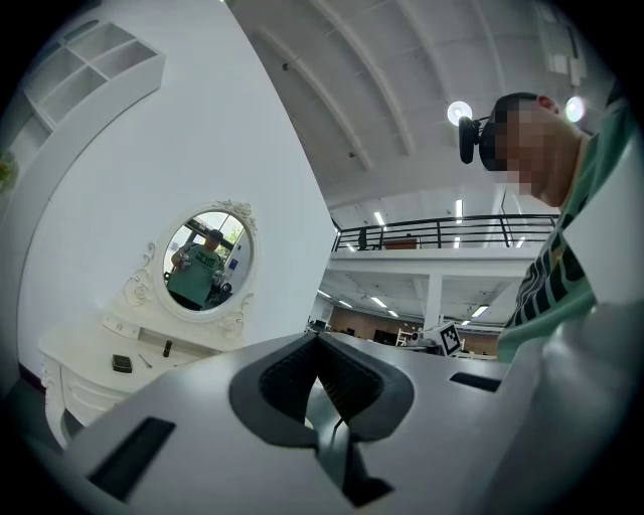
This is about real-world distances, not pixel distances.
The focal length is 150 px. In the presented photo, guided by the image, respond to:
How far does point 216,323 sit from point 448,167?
5.874 m

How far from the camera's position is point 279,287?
101.8cm

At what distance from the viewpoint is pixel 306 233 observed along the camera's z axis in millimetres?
1229

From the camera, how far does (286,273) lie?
42.03 inches

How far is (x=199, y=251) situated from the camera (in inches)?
26.43

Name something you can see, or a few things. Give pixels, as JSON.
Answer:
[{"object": "compact", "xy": [121, 363]}]

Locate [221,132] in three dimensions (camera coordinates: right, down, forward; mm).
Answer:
(-596, -755, 656)

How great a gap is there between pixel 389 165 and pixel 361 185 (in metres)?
1.150

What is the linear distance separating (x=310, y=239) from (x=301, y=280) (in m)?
0.347

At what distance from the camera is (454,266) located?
2.160m

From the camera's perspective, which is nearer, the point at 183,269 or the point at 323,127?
the point at 183,269

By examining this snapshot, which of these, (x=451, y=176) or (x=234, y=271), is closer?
(x=234, y=271)

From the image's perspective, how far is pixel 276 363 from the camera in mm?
68

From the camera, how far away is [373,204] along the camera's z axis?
5.112 metres

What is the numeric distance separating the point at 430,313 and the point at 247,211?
2732 mm

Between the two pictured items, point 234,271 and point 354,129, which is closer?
point 234,271

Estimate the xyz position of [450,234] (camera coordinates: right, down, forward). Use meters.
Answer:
(2.856, -0.509, 2.751)

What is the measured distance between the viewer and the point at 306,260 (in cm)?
123.3
